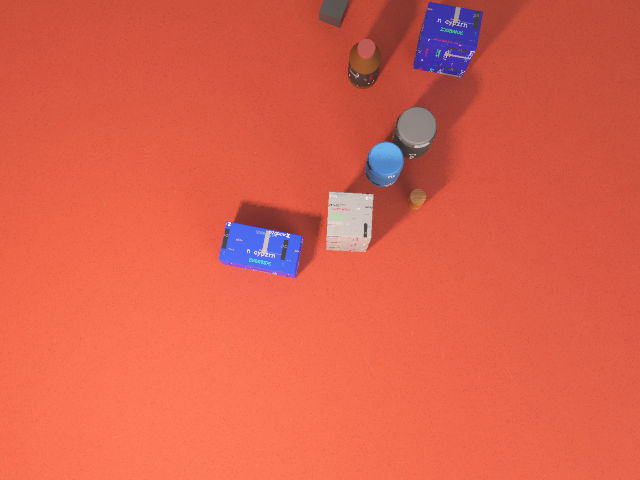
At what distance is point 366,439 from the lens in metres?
1.640

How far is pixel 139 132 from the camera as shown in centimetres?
171.2

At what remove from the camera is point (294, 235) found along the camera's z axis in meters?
1.606

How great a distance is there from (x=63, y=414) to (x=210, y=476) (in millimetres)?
282

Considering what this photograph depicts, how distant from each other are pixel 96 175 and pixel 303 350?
49.3 centimetres

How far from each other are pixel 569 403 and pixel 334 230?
21.23 inches

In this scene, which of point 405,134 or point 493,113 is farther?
point 493,113

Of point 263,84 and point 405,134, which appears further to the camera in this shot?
point 263,84

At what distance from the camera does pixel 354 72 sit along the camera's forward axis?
5.395 feet

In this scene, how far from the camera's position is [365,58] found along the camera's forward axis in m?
1.592

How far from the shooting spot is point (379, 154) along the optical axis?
1.601m

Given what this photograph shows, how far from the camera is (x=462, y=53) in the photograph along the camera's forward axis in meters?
1.598

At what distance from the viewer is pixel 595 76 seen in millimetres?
1724

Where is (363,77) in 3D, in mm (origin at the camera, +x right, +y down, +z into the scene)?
(77, -287, 1651)

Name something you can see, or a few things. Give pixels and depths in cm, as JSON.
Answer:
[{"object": "jar", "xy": [414, 131], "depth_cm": 159.9}]

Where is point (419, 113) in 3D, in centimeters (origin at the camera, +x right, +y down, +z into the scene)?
(17.1, -21.7, 160.3)

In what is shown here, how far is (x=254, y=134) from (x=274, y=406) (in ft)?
1.617

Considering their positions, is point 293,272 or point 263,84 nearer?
point 293,272
